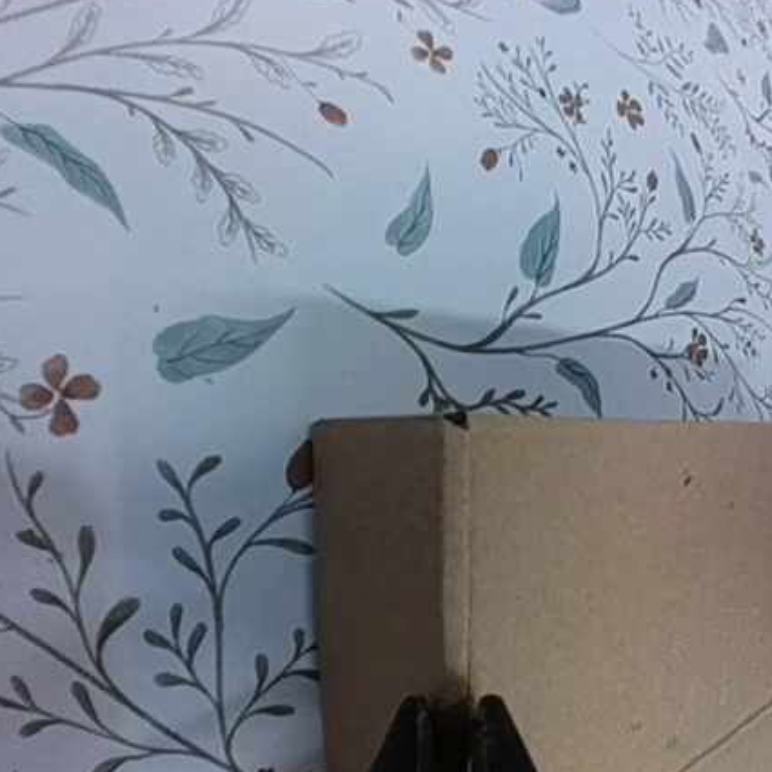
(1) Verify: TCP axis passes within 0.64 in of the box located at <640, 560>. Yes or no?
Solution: No.
